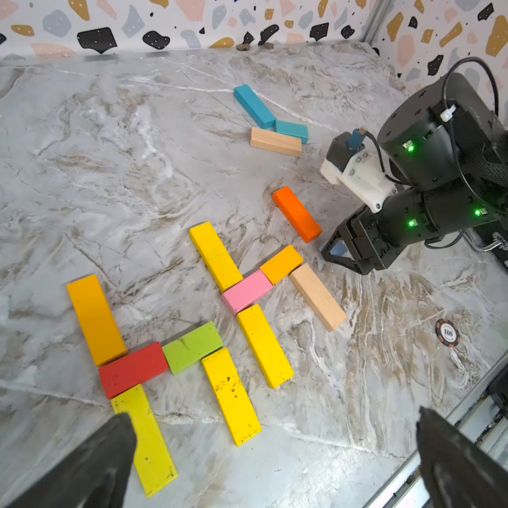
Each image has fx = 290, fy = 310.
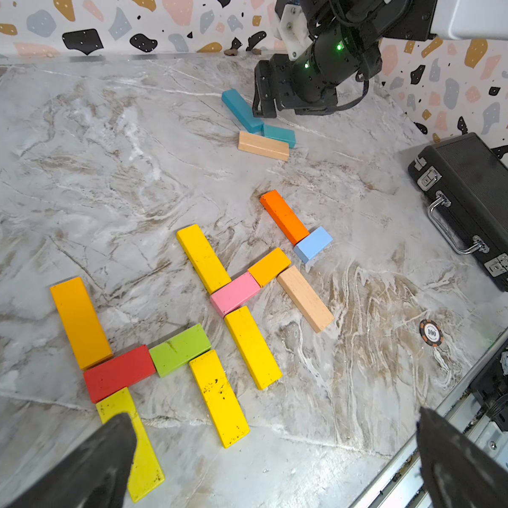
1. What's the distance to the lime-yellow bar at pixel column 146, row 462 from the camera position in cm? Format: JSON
{"value_cm": 26.2}
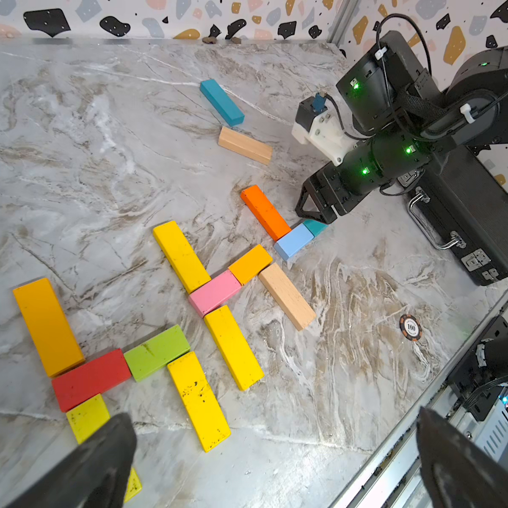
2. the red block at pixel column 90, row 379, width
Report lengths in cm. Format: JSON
{"value_cm": 3.0}
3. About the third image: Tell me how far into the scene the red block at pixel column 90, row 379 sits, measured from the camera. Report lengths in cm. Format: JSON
{"value_cm": 26.8}
